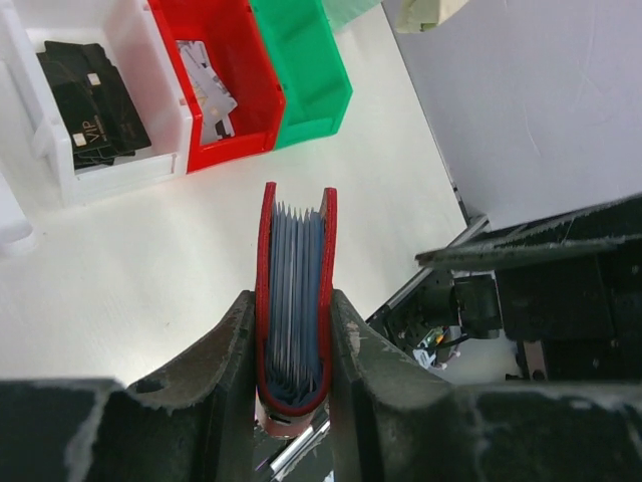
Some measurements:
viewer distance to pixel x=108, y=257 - 393 millimeters
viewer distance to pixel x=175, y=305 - 429 millimeters
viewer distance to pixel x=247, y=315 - 115 millimeters
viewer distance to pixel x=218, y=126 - 489 millimeters
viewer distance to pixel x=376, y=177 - 686 millimeters
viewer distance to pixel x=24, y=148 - 359 millimeters
